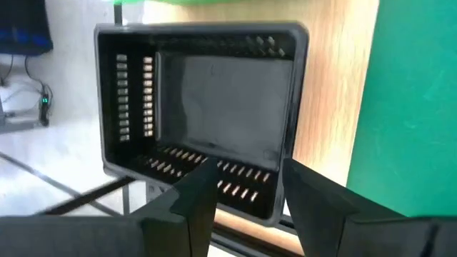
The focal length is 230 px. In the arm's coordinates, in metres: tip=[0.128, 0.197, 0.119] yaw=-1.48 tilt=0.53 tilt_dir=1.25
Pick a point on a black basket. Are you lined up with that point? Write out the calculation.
Black basket: pixel (201, 81)
Spot straight below the gripper: (292, 142)
Offset right in the image ≈ -0.082 m
Offset up in the image ≈ 0.049 m
Image right, in the arm's axes = (cos(yaw), sin(yaw)) = (cos(-1.48), sin(-1.48)) = (0.091, -0.996)
Image up, in the arm's axes = (-sin(yaw), cos(yaw)) = (0.996, 0.091)
Move = offset right · image right + offset up · image up = -0.082 · (0.091, -0.996) + 0.049 · (0.996, 0.091) = (0.041, 0.086) m
Goal = tip + move = (0.128, 0.197) + (0.041, 0.086) = (0.169, 0.283) m
Distance to move = √(0.041² + 0.086²) = 0.095 m
Lined up (within 0.02 m)? 0.095 ≥ 0.02, so no
